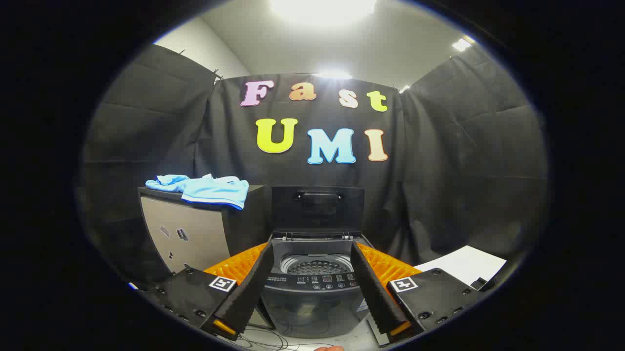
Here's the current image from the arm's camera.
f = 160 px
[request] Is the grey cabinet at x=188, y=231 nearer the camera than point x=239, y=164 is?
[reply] yes
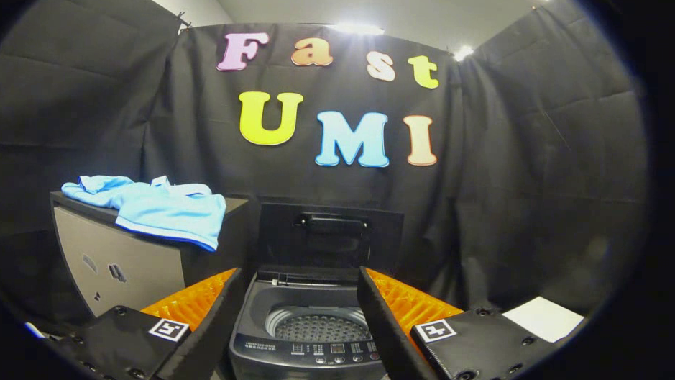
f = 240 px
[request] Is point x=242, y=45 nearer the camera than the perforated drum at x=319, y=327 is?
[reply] no
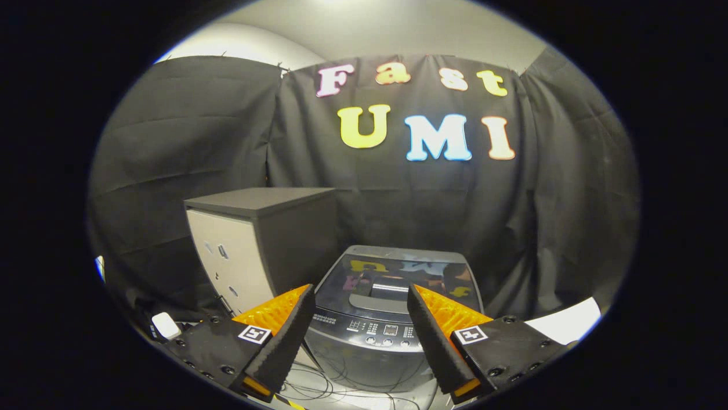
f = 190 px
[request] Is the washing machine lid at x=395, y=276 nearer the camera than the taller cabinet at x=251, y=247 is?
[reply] no
